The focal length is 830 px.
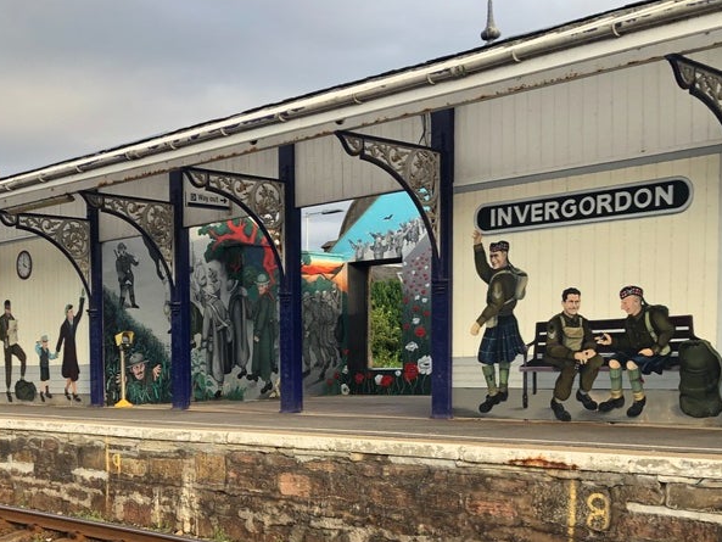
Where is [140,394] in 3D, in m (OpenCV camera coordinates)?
(-4.65, 2.59, 17.48)

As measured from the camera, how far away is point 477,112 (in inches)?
427

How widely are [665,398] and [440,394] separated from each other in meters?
2.98

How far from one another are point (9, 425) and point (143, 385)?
6444mm

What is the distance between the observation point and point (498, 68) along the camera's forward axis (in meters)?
7.80

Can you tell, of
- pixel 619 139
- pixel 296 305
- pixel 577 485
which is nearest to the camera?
pixel 577 485

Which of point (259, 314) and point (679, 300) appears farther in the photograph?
point (259, 314)

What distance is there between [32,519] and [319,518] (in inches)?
143

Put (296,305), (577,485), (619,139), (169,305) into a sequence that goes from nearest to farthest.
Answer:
(577,485) < (619,139) < (296,305) < (169,305)

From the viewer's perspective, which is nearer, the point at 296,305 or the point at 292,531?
the point at 292,531

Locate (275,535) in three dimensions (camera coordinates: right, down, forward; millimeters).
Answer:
(-827, 2562, 8031)

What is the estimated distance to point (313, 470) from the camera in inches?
308

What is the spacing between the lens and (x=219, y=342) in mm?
18249

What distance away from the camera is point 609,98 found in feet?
31.7

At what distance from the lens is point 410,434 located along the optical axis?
890cm

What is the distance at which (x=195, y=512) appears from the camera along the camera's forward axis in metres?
8.74

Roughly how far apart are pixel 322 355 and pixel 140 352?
472cm

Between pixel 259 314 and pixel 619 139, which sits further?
pixel 259 314

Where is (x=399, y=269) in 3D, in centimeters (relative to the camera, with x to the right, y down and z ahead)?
(105, -3, 2257)

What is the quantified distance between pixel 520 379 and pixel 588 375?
0.92 m

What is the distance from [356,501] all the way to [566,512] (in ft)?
6.65

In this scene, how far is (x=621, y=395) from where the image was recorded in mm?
9631

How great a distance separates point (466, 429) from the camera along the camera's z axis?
31.3 feet
